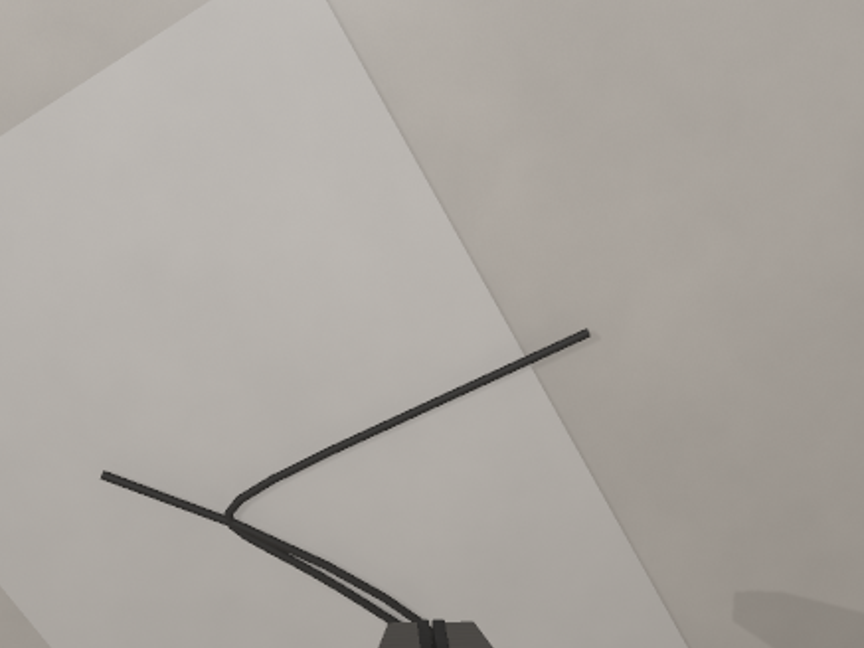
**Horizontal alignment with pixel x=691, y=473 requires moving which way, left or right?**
right

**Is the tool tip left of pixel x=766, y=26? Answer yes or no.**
yes

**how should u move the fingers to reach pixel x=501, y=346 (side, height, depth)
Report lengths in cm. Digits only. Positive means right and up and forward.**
(3.3, 4.1, 11.8)

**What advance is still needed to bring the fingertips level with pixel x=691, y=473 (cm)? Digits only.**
12.1

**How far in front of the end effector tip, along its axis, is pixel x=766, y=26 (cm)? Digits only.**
11.5

